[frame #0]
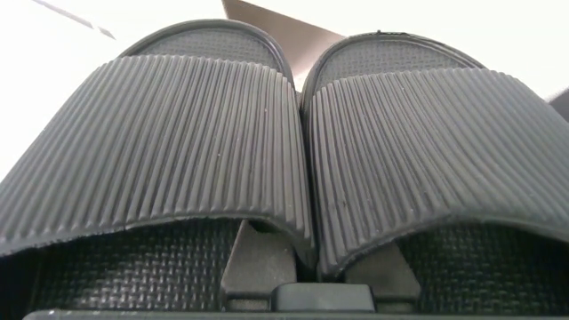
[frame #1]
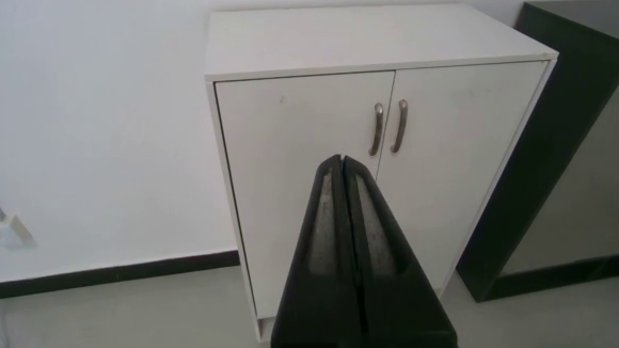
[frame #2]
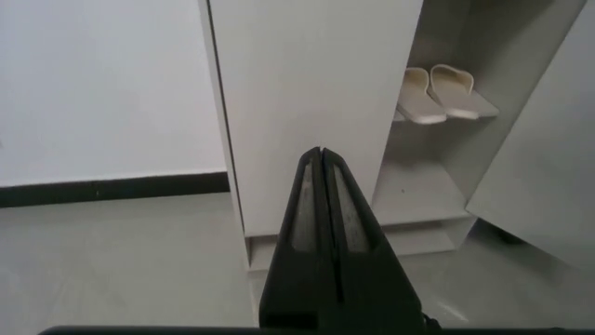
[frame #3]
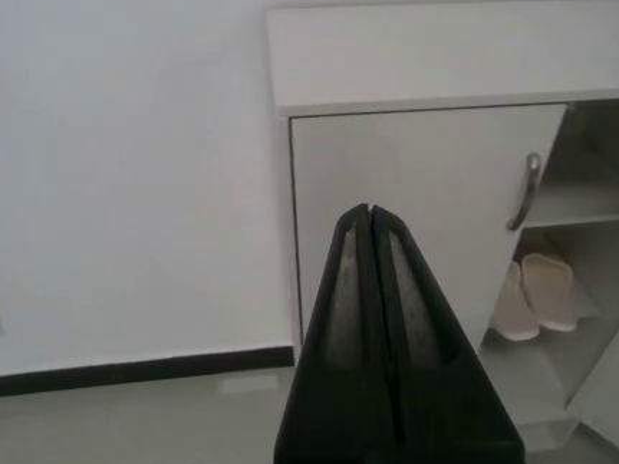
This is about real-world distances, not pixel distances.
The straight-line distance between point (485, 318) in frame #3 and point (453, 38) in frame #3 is 33.4cm.
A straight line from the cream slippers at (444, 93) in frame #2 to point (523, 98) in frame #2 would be 12.3cm long.
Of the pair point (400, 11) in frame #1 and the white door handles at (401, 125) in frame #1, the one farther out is point (400, 11) in frame #1.
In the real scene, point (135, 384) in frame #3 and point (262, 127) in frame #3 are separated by 66.6cm, point to point.
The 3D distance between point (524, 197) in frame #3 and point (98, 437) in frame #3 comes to 93.2cm.
